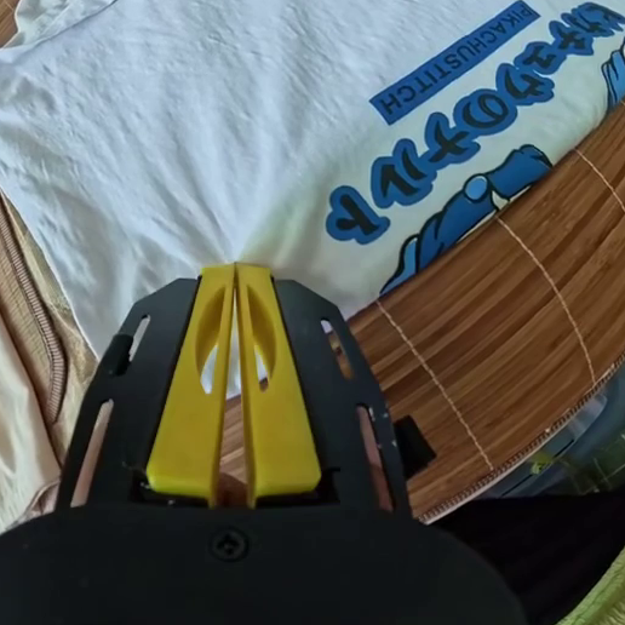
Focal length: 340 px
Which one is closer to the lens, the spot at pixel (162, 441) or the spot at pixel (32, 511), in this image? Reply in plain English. Comparing the spot at pixel (162, 441) with the spot at pixel (32, 511), the nearer to the camera is the spot at pixel (162, 441).
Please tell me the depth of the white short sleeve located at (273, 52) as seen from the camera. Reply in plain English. Measured from the camera, the white short sleeve located at (273, 52) is 6.6 in away.
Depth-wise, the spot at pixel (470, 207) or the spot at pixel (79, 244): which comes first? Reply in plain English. Of the spot at pixel (470, 207) and the spot at pixel (79, 244), the one in front from the camera's view is the spot at pixel (470, 207).
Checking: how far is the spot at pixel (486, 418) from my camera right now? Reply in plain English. The depth of the spot at pixel (486, 418) is 6.2 in.
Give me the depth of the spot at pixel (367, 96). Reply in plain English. The spot at pixel (367, 96) sits 6.6 in from the camera.
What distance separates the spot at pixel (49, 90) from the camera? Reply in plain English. Measured from the camera, the spot at pixel (49, 90) is 6.6 in away.
